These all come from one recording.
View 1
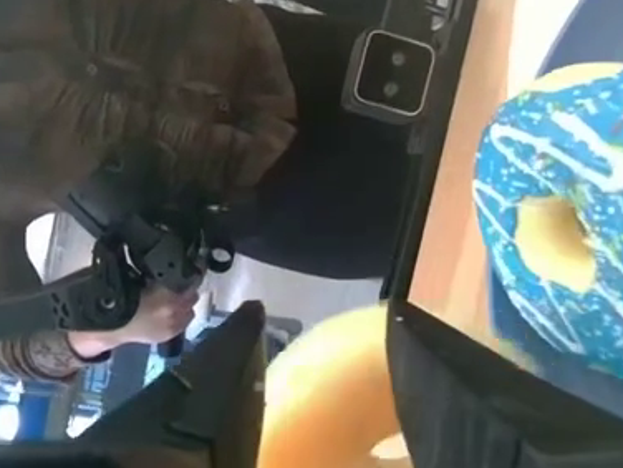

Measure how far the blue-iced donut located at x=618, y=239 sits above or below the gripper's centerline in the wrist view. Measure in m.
up: 0.014
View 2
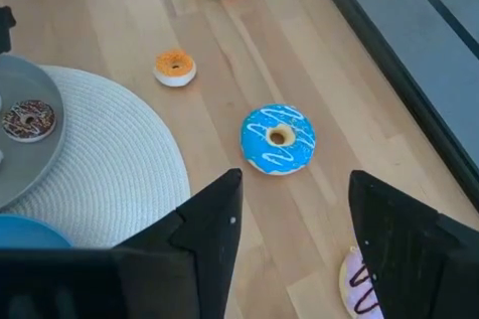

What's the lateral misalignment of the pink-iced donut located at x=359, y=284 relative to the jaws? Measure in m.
right: 0.078
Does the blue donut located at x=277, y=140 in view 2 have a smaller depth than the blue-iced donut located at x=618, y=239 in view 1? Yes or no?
No.
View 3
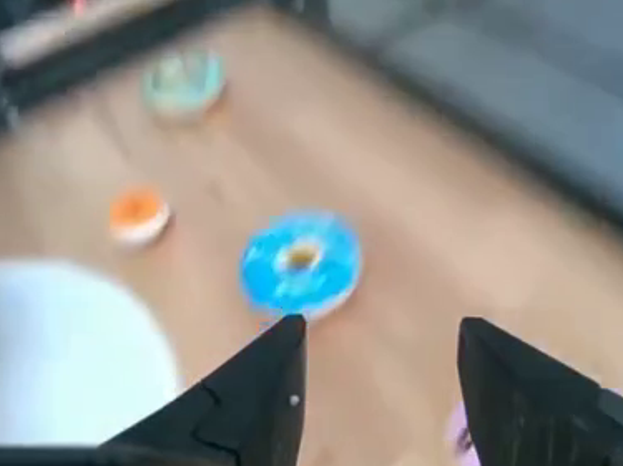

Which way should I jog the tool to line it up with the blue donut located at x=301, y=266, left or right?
left
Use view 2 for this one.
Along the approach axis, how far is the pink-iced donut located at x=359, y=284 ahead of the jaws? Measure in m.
0.142
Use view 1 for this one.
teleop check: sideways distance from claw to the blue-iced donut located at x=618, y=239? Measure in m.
right: 0.063
